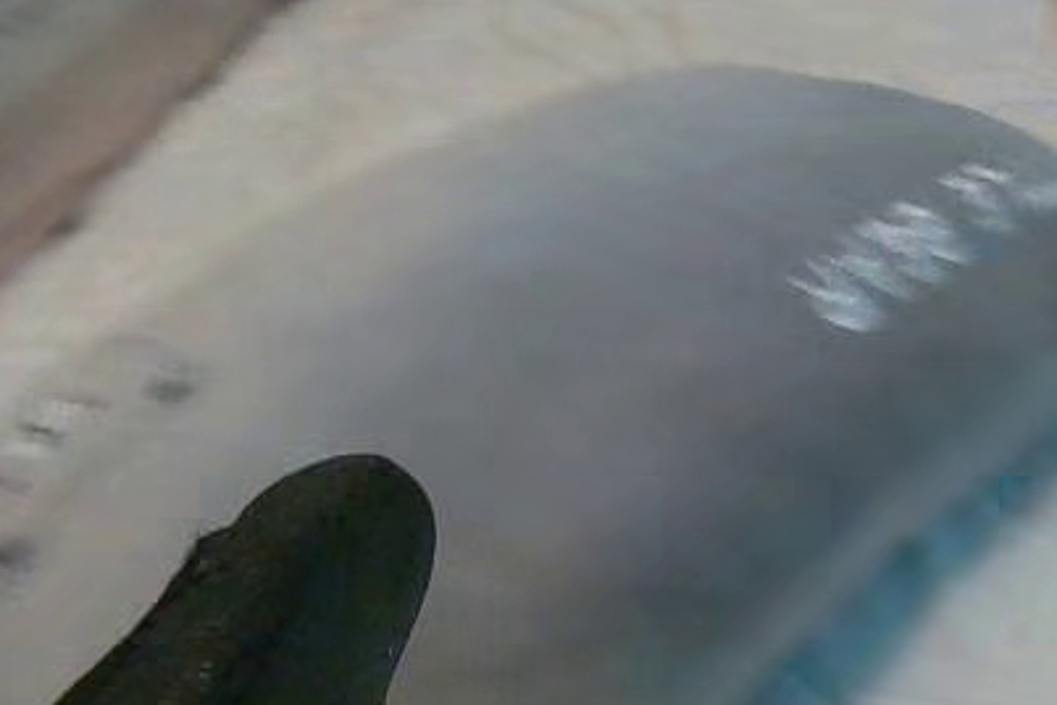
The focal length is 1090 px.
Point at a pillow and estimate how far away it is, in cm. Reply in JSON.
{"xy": [690, 335], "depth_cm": 26.7}
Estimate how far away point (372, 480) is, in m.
0.094
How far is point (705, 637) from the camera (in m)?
0.248
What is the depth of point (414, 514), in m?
0.100
